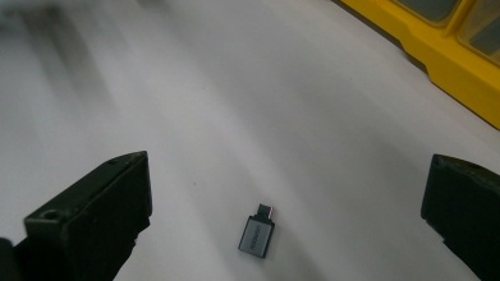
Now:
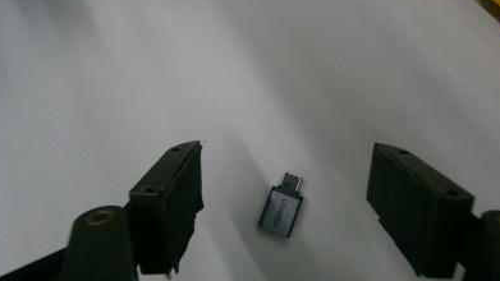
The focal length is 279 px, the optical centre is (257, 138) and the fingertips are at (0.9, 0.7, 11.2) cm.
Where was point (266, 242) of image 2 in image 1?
[245, 263]
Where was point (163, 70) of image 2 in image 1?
[160, 128]
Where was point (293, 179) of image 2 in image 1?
[266, 209]
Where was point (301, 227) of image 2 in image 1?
[275, 250]
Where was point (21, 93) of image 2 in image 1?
[43, 153]
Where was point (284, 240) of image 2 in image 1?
[261, 261]
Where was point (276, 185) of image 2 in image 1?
[253, 215]
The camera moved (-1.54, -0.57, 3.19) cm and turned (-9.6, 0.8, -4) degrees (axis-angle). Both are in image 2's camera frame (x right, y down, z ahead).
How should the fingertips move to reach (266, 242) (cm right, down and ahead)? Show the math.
Match in image 1: (245, 263)
Lens distortion: small
Without the rotation = (245, 263) rotated by (9.6, -0.8, 4) degrees = (235, 209)
Parallax in y = 209 - 242 = -33 px
Pixels from centre = 209 - 138 = 71 px
Depth = (focal length * move down - pixels from centre * move ahead) / parallax = (279 * (-0.57) - 71 * 3.19) / (-33) = (-159.03 - 226.49) / (-33) = -385.52 / (-33) = 11.7 cm
Right of the camera = (x - centre x) * depth / focal length = (266 - 257) * 11.7 / 279 = 0.4 cm
Down from the camera = (y - centre y) * depth / focal length = (242 - 138) * 11.7 / 279 = 4.4 cm
From the fingertips = (right, down, depth) - fingertips = (0.4, 4.4, 11.7) - (0.9, 0.7, 11.2) = (-0.5, 3.7, 0.5) cm
Between the fingers? no
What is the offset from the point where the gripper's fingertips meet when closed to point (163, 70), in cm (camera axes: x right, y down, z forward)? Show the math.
Match in image 1: (160, 128)
Lens distortion: small
Without the rotation = (160, 128) rotated by (9.6, -0.8, 4) degrees = (156, 73)
Parallax in x = 156 - 163 = -7 px, too small to triangulate
Depth by eye ≈ 15.5 cm
Right of the camera = (x - centre x) * depth / focal length = (163 - 257) * 15.5 / 279 = -5.2 cm
Down from the camera = (y - centre y) * depth / focal length = (70 - 138) * 15.5 / 279 = -3.8 cm
From the fingertips = (right, down, depth) - fingertips = (-5.2, -3.8, 15.5) - (0.9, 0.7, 11.2) = (-6.1, -4.5, 4.3) cm
Between the fingers? no
